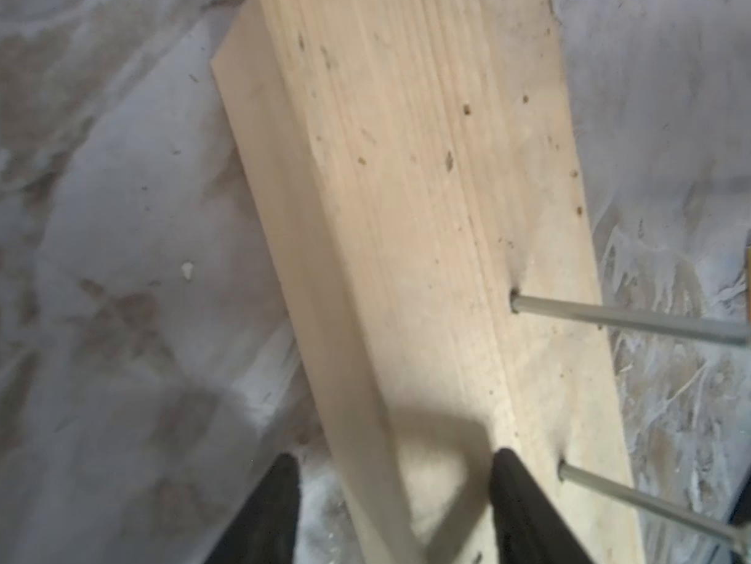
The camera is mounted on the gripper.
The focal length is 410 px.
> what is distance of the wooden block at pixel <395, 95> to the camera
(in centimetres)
~8.3 cm.
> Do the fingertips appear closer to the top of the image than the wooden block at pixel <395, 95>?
No.
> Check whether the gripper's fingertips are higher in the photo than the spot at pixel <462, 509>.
Yes.
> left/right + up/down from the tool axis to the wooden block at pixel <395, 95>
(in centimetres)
Right: 0.0 cm and up: 7.4 cm.
